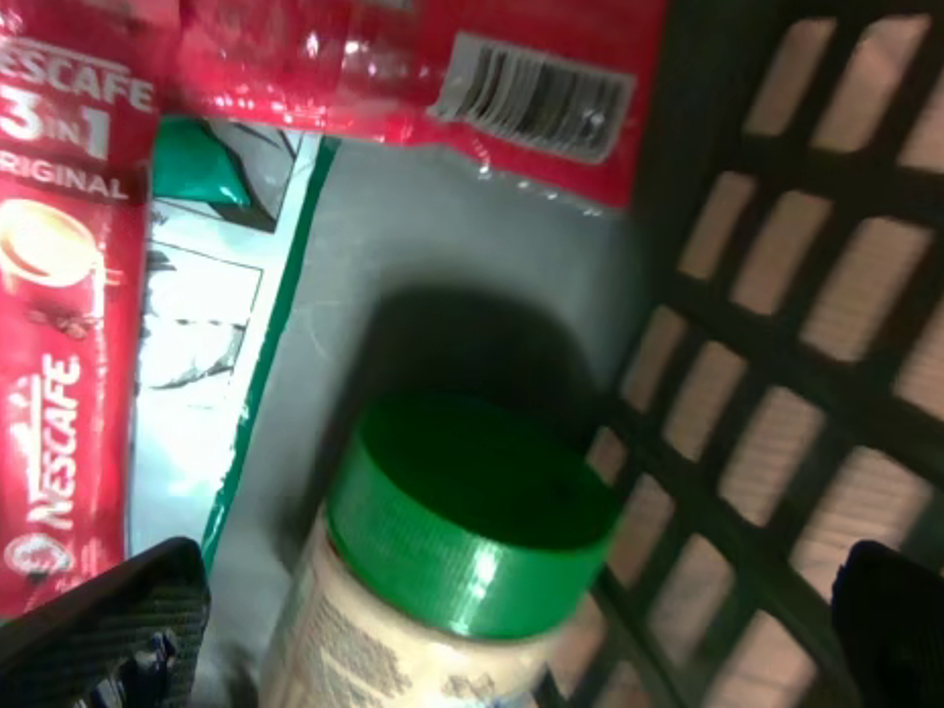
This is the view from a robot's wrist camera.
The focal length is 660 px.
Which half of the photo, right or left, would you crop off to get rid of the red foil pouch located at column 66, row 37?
left

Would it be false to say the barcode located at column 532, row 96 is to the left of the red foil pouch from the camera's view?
yes

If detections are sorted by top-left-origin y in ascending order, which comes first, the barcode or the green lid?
the barcode

